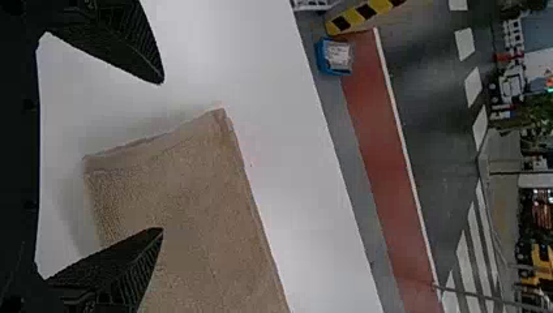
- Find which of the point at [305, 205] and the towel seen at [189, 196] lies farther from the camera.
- The point at [305, 205].
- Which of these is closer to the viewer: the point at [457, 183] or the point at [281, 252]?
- The point at [281, 252].
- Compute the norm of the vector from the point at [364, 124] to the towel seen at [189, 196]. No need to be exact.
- 88 inches.
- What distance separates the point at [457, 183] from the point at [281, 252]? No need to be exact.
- 189 inches.
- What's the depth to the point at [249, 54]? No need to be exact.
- 15 inches.
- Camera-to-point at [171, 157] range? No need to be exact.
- 11 inches.
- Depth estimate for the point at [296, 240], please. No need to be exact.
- 16 inches.
